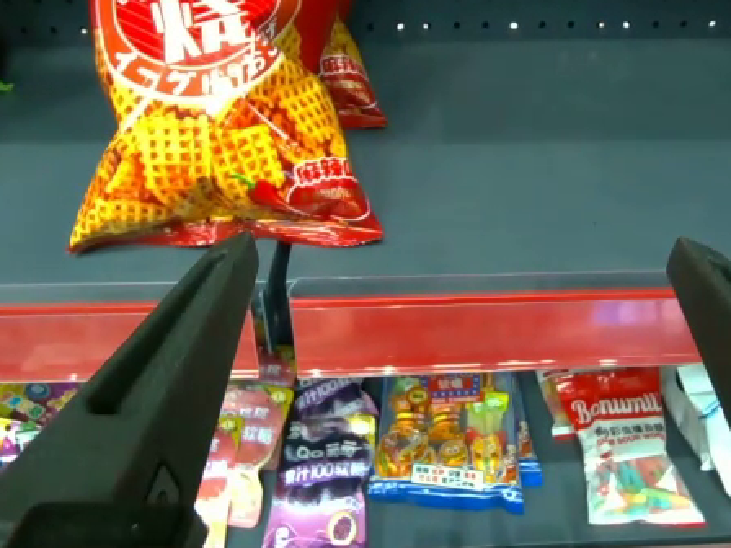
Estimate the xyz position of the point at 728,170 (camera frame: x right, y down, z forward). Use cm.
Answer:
(22.4, -6.4, 30.6)

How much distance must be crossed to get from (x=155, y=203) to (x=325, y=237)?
0.080m

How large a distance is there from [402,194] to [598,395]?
47.4cm

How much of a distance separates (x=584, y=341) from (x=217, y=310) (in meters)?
0.202

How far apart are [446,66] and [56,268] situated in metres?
0.306

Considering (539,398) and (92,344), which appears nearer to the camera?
(92,344)

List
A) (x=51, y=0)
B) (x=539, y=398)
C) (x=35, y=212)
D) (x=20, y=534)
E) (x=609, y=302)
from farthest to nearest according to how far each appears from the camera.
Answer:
(x=539, y=398) → (x=51, y=0) → (x=35, y=212) → (x=609, y=302) → (x=20, y=534)

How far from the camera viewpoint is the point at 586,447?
60.4 cm

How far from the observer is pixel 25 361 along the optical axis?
0.286 meters

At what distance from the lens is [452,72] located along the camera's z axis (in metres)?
0.413

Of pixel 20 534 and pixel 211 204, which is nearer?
pixel 20 534

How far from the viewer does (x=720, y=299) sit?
0.095 meters

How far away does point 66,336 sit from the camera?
28.0cm

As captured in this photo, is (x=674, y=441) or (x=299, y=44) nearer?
(x=299, y=44)

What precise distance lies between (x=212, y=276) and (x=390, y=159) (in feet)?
0.779

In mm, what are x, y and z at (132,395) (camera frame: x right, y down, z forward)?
(-34, 18, 84)

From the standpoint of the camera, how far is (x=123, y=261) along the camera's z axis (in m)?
0.288

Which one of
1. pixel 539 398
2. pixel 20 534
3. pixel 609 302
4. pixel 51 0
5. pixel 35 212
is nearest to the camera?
pixel 20 534

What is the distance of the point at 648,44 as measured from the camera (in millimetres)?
434

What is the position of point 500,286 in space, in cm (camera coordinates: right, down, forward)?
(6.4, 0.6, 25.0)

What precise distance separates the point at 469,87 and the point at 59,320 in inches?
11.90

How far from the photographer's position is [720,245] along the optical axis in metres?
0.261

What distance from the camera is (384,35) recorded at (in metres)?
0.456
